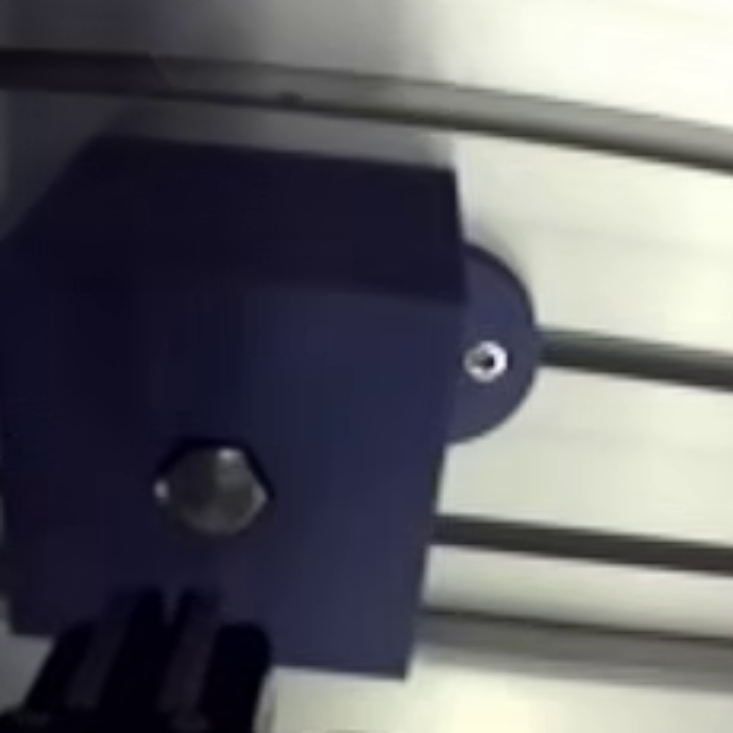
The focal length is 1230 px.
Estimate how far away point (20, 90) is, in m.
0.23
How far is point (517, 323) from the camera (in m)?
0.25
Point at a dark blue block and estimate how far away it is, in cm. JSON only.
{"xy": [221, 304], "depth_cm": 18.2}
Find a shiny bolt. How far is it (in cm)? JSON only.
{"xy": [208, 489], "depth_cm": 19.8}
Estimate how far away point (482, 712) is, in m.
0.30
